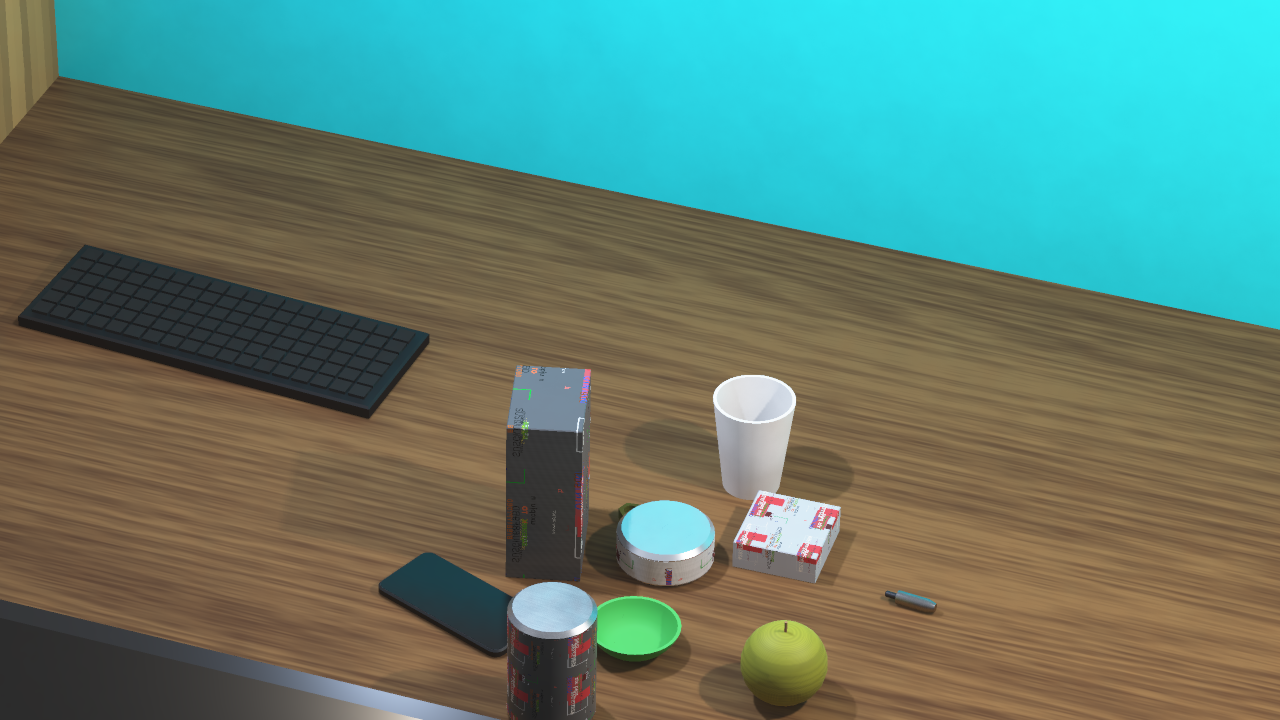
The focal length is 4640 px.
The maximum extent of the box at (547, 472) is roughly 18 centimetres.
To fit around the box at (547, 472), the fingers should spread 7 centimetres.
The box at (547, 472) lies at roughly 393 centimetres from the camera.
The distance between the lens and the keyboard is 426 centimetres.
